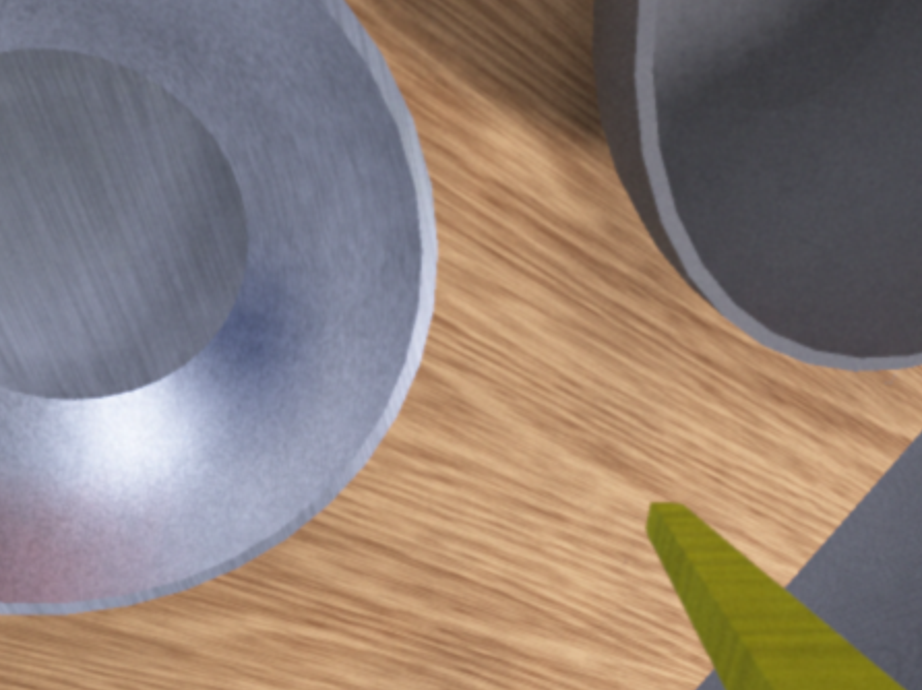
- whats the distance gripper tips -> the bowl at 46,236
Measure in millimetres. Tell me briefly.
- Around 96 mm, I'd say.
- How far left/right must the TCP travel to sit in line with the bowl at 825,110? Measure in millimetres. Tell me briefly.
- Just about 128 mm right.
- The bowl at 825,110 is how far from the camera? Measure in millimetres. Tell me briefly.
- 198 mm, roughly.
